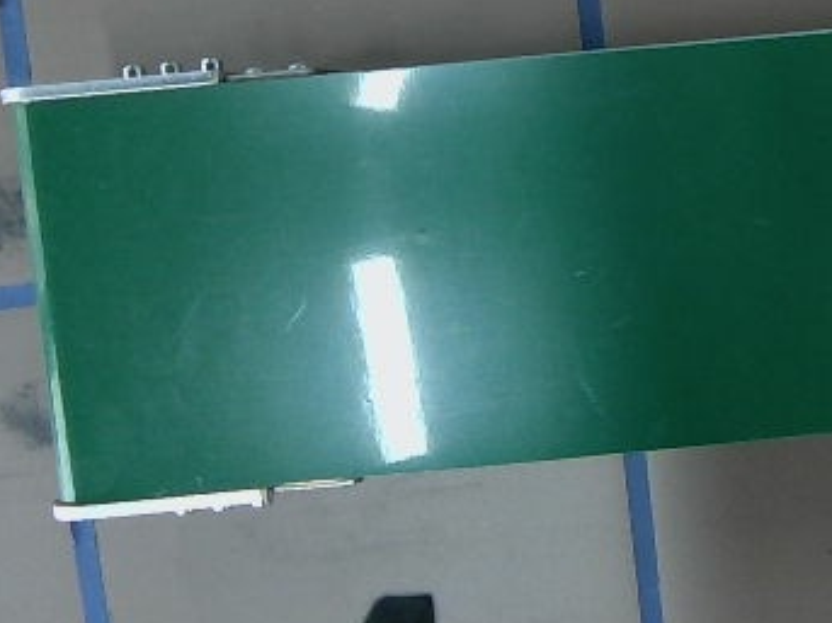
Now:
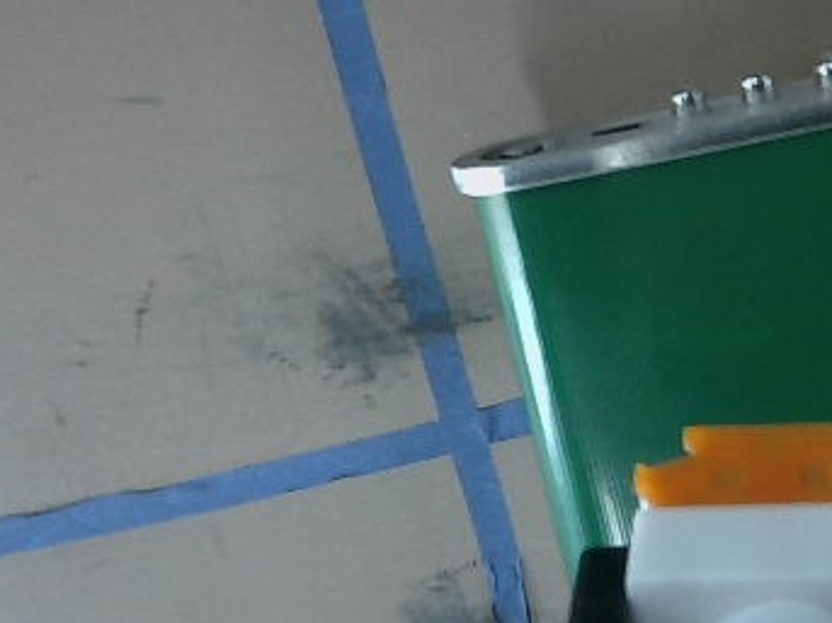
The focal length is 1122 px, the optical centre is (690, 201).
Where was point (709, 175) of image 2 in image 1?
[128, 106]
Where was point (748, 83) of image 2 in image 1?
[163, 65]
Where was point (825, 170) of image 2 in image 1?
[190, 111]
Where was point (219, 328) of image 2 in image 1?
out of view
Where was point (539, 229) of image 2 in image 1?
[36, 124]
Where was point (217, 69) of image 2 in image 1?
out of view
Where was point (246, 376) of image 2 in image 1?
out of view
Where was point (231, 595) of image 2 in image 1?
out of view
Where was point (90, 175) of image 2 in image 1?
out of view
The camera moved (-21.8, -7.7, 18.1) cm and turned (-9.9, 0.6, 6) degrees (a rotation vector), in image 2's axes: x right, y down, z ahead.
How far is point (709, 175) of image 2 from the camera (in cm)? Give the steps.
Same point in image 1: (128, 106)
Lens distortion: small
Without the rotation = (128, 106) rotated by (9.9, -0.6, -6) degrees = (81, -32)
Shift in x = 81 - 709 = -628 px
Pixels from centre = 81 - 690 = -609 px
Depth = (focal length × move right - pixels from centre × move ahead) / shift = (1122 × (-21.8) - (-609) × 18.1) / (-628) = (-24459.6 - (-11022.9)) / (-628) = -13436.7 / (-628) = 21.4 cm
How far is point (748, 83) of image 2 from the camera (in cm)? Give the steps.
Same point in image 1: (163, 65)
Lens distortion: small
Without the rotation = (163, 65) rotated by (9.9, -0.6, -6) degrees = (109, -79)
Shift in x = 109 - 748 = -639 px
Pixels from centre = 109 - 690 = -581 px
Depth = (focal length × move right - pixels from centre × move ahead) / shift = (1122 × (-21.8) - (-581) × 18.1) / (-639) = (-24459.6 - (-10516.1)) / (-639) = -13943.5 / (-639) = 21.8 cm
